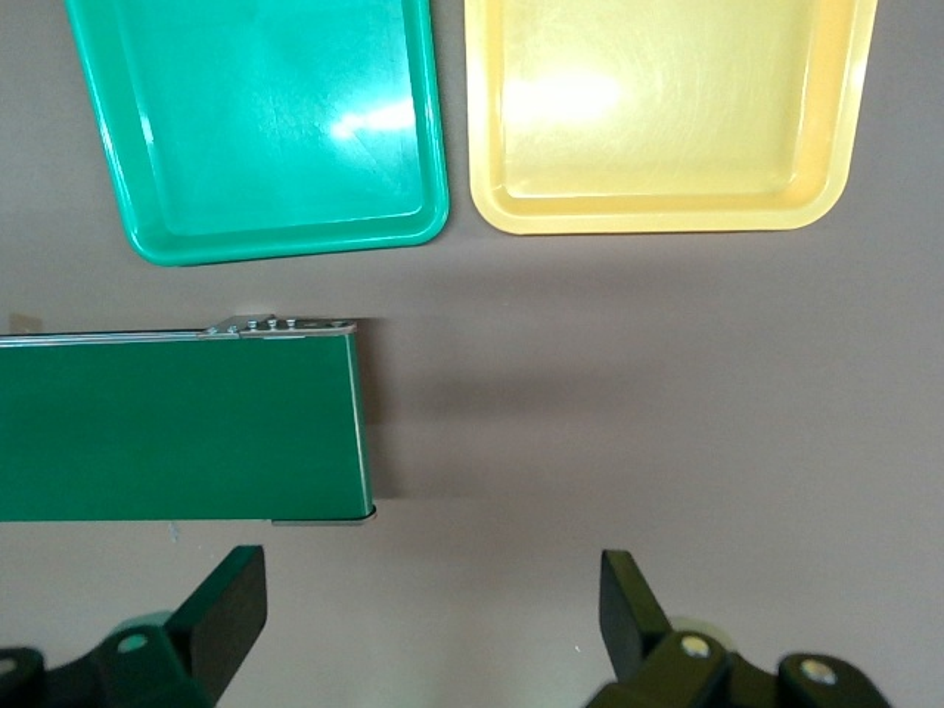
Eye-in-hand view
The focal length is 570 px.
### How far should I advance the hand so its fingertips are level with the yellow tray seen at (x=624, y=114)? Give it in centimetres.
Approximately 28 centimetres.

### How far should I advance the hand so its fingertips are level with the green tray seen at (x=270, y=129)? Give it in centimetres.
Approximately 30 centimetres.

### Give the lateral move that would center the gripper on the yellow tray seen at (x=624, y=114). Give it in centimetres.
Close to 12 centimetres right.

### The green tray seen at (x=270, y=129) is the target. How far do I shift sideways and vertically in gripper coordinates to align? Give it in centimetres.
Move the gripper 14 centimetres left and 20 centimetres up.

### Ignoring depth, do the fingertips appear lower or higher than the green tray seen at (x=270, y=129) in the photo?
The fingertips are lower in the photo.

